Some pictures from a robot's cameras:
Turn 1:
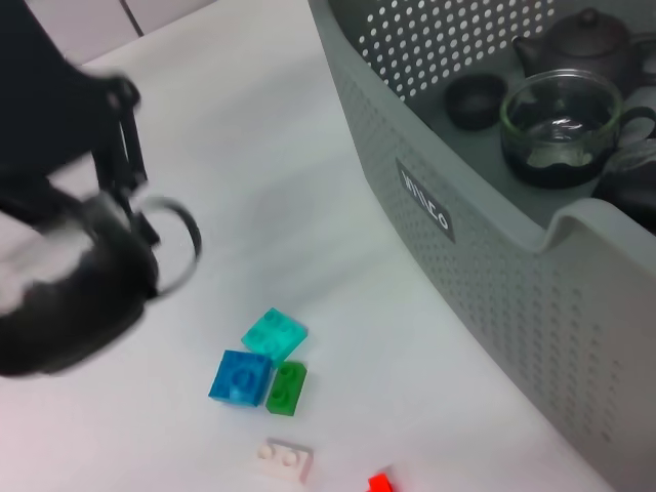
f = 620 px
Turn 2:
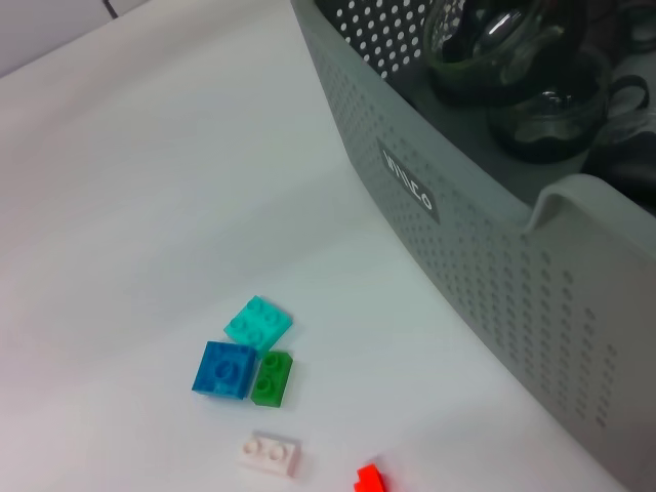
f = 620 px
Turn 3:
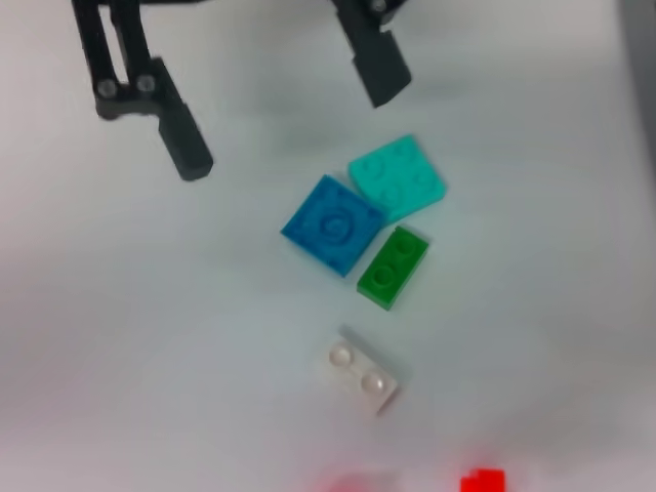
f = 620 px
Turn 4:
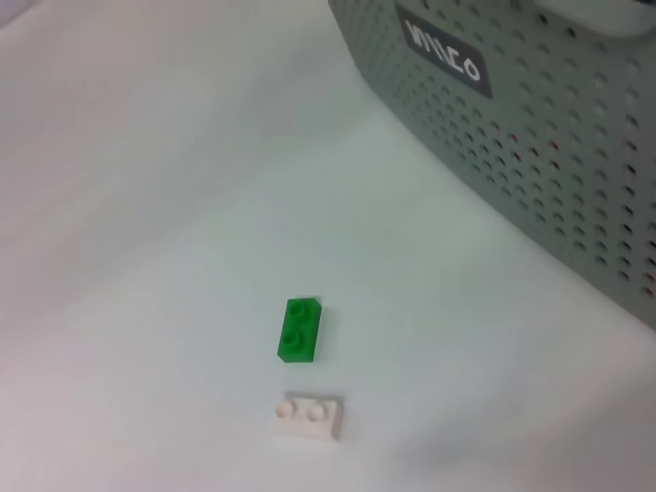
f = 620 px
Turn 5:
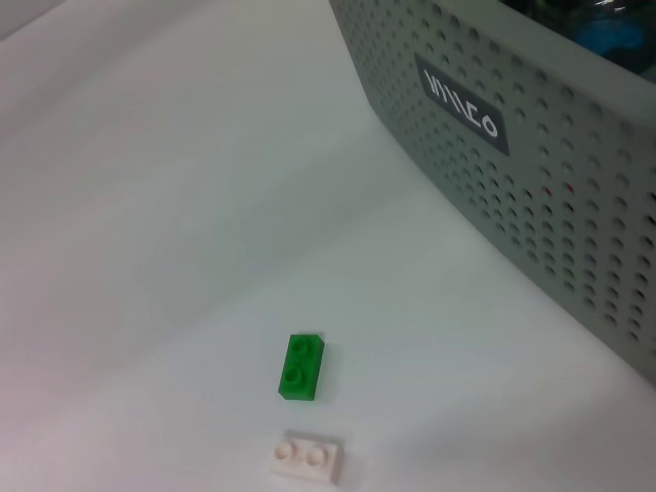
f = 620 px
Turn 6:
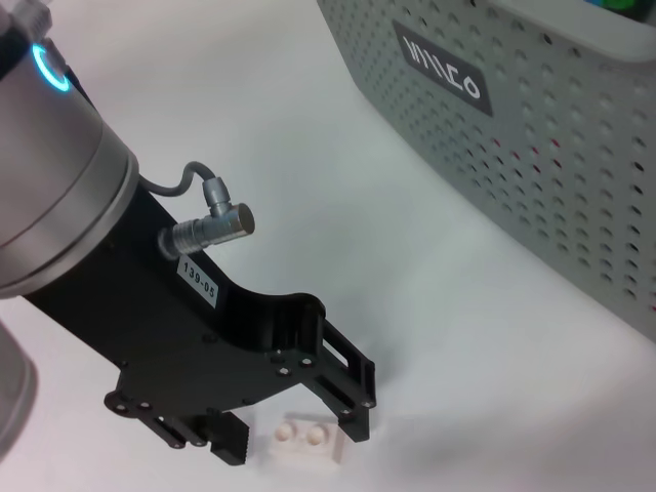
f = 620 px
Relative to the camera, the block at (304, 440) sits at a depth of 27 centimetres.
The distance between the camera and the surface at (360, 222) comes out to 34 centimetres.
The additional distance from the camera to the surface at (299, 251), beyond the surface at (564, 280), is 7 centimetres.
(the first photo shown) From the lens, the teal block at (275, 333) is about 40 centimetres away.
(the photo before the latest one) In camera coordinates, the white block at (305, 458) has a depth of 27 centimetres.
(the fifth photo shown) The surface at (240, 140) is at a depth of 43 centimetres.
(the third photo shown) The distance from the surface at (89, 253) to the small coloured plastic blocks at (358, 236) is 11 centimetres.
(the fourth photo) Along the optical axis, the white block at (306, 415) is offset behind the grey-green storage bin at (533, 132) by 6 centimetres.
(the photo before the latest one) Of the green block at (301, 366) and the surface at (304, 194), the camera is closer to the green block at (301, 366).
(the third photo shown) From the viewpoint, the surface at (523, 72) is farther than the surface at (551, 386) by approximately 5 centimetres.
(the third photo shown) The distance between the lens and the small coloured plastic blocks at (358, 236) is 25 centimetres.
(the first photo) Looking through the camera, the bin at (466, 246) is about 29 centimetres away.
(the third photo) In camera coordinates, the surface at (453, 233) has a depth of 26 centimetres.
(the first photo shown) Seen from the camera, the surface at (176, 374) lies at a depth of 42 centimetres.
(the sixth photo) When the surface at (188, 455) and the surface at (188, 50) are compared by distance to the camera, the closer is the surface at (188, 455).
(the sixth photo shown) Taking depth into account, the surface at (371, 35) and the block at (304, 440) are 18 centimetres apart.
